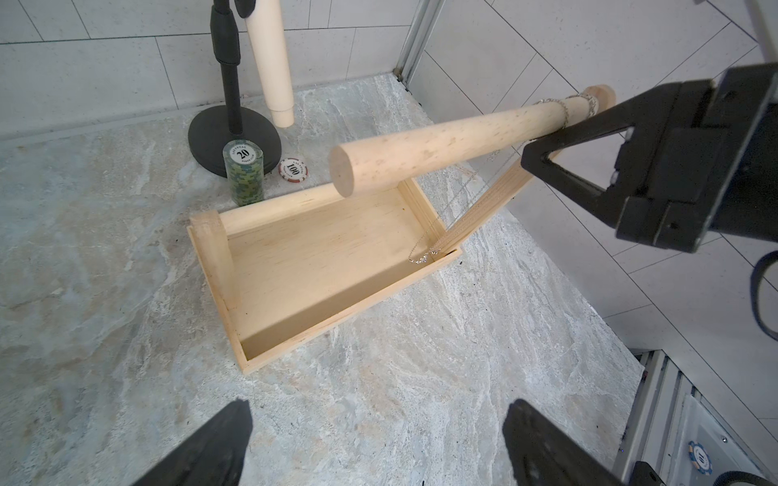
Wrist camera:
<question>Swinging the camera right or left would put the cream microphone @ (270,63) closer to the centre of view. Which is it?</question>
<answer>left</answer>
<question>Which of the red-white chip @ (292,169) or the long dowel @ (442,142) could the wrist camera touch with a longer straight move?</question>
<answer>the red-white chip</answer>
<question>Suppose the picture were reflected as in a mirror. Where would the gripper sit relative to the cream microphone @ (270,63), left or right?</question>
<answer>left</answer>
